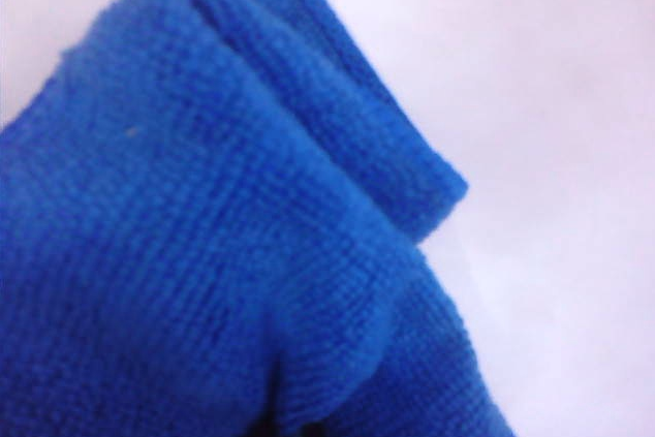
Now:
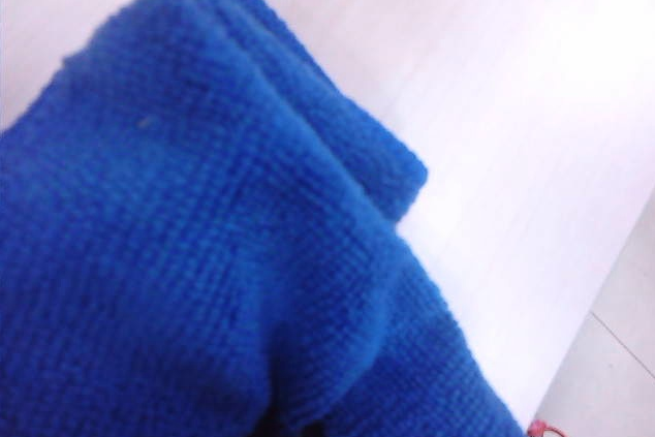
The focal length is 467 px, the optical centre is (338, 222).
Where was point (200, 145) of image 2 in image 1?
moved
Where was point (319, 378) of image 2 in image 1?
moved
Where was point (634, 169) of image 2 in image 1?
out of view
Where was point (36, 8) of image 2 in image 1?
out of view
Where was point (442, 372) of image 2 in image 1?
moved
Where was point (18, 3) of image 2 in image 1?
out of view
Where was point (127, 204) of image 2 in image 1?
moved
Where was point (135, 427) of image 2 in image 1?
moved
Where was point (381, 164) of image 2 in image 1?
moved
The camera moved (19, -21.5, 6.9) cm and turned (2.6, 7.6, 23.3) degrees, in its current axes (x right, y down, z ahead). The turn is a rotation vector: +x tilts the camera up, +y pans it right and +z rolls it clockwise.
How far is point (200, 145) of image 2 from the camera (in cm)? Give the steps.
In image 1: it moved, so can't triangulate
Depth by eye: about 7.2 cm
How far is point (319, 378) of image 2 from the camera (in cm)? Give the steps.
In image 1: it moved, so can't triangulate
Depth by eye: about 7.9 cm
